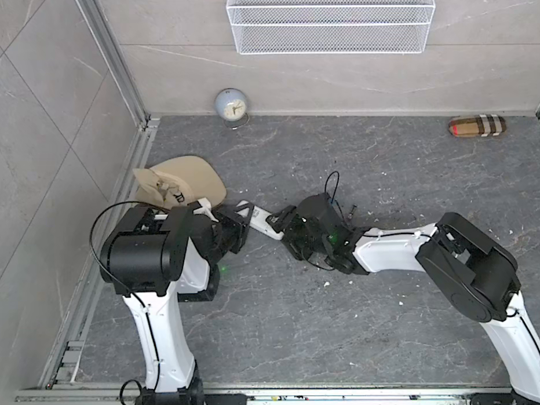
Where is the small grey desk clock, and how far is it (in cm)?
(230, 105), 115.9 cm
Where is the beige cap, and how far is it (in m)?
(167, 183), 1.043 m
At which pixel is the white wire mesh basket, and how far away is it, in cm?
(260, 22), 95.3 cm
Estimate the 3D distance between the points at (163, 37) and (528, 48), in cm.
94.0
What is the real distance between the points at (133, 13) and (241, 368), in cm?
82.6
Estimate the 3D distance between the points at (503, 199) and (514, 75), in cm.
35.6
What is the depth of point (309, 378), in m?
0.80
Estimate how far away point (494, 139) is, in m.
1.18
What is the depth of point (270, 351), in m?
0.83
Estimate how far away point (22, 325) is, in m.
0.79
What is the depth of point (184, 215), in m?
0.61
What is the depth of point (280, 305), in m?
0.88
